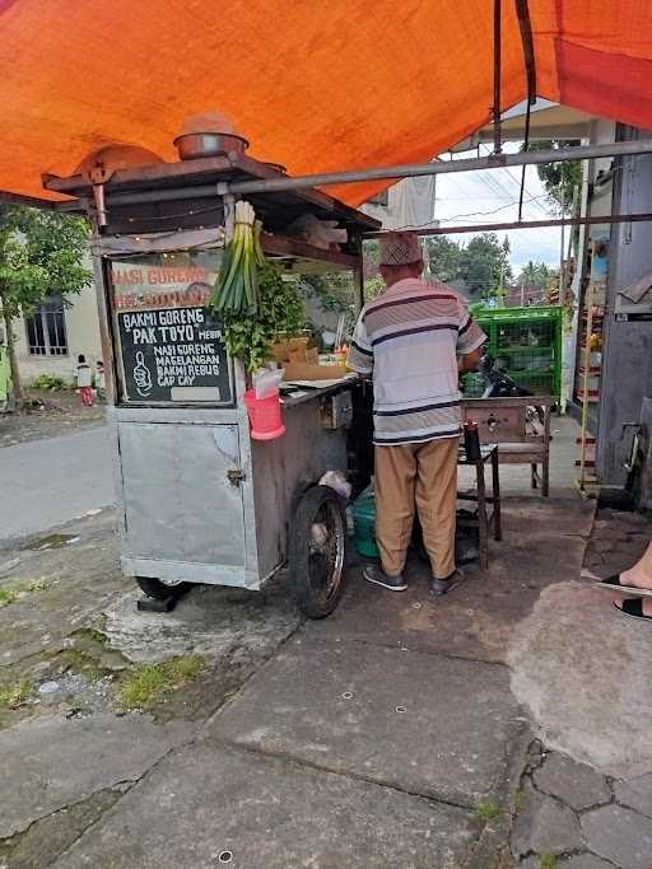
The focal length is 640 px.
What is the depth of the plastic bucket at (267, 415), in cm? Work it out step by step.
Opposite edges: (253, 388), (262, 442)
True size ≈ 25.0 cm
Apparent size = √((262 − 253)² + (442 − 388)²) = 55 px
Depth = focal length × true size / apparent size = 640 × 25.0 / 55 = 290.9 cm
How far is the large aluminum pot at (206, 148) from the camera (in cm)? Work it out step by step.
Opposite edges: (174, 147), (247, 141)
True size ≈ 31.6 cm
Apparent size = √((247 − 174)² + (147 − 141)²) = 73 px
Depth = focal length × true size / apparent size = 640 × 31.6 / 73 = 277.0 cm
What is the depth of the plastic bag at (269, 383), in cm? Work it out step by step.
Opposite edges: (263, 368), (263, 399)
True size ≈ 14.5 cm
Apparent size = 399 − 368 = 31 px
Depth = focal length × true size / apparent size = 640 × 14.5 / 31 = 299.4 cm
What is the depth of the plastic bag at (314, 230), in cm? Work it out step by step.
Opposite edges: (290, 225), (347, 241)
True size ≈ 36.7 cm
Apparent size = √((347 − 290)² + (241 − 225)²) = 59 px
Depth = focal length × true size / apparent size = 640 × 36.7 / 59 = 398.1 cm
